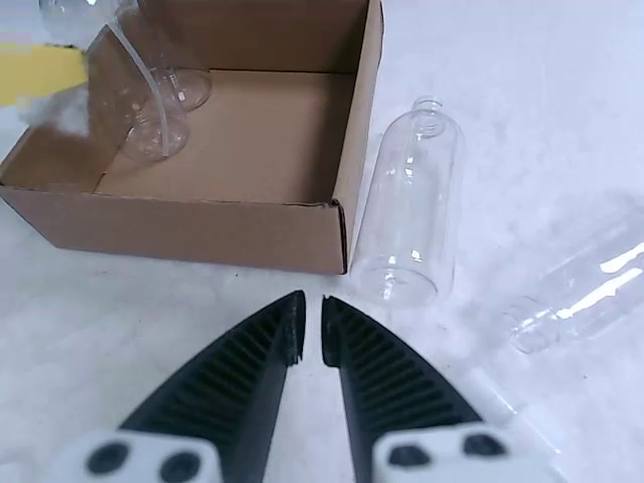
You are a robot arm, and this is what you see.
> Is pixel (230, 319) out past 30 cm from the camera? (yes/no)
no
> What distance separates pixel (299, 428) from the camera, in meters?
around 0.182 m
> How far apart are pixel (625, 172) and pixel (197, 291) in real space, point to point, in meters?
around 0.237 m
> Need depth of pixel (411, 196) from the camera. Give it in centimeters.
around 24.0 cm
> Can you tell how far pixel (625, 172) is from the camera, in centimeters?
around 25.1 cm
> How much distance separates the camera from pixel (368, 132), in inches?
around 10.8 in
